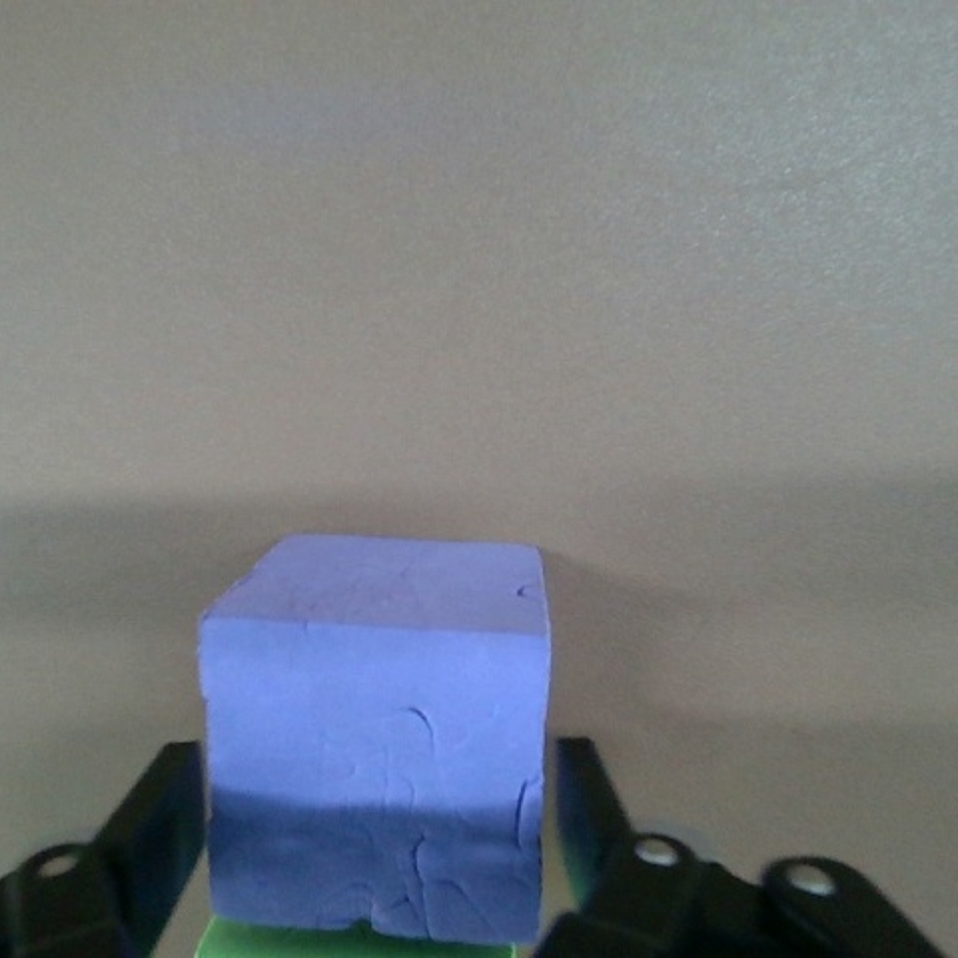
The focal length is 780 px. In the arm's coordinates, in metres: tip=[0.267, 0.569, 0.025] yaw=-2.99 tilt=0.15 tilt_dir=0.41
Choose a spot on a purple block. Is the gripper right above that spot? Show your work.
Purple block: pixel (378, 739)
Spot straight below the gripper: (381, 763)
Error right in the image ≈ 0.006 m
Error up in the image ≈ 0.021 m
Image right, in the arm's axes = (cos(yaw), sin(yaw)) = (cos(-2.99), sin(-2.99)) = (-0.989, -0.151)
Image up, in the arm's axes = (-sin(yaw), cos(yaw)) = (0.151, -0.989)
Move = error right × image right + error up × image up = 0.006 × (-0.989, -0.151) + 0.021 × (0.151, -0.989) = (-0.003, -0.022) m
Goal = tip + move = (0.267, 0.569) + (-0.003, -0.022) = (0.264, 0.547) m
Distance to move = √((-0.003)² + (-0.022)²) = 0.022 m
Lined up (within 0.02 m)? 0.022 ≥ 0.02, so no
